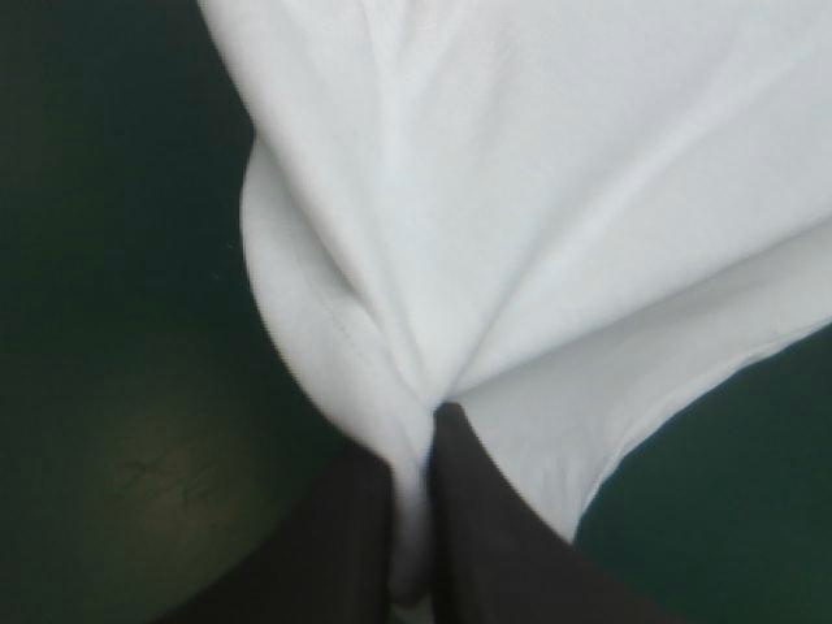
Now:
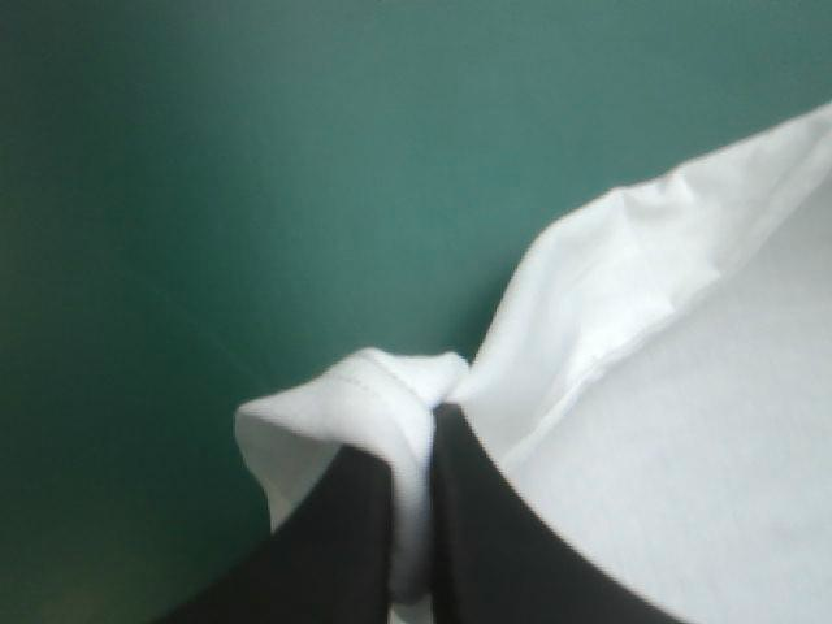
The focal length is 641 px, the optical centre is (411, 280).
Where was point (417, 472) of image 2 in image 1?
moved
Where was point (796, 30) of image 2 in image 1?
out of view
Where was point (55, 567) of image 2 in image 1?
[38, 66]
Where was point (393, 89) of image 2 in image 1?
out of view
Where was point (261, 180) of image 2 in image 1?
out of view
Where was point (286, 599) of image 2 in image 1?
on the gripper
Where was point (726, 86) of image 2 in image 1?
out of view
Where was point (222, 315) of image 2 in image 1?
out of view
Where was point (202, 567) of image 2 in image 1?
[178, 50]
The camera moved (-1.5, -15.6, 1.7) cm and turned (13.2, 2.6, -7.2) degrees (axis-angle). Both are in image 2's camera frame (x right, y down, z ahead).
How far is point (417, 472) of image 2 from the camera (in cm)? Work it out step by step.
Same point in image 1: it moved, so can't triangulate
Depth by eye ≈ 9.9 cm
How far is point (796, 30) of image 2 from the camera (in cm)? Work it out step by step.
Same point in image 1: out of view, so can't triangulate
Depth by eye ≈ 33.5 cm
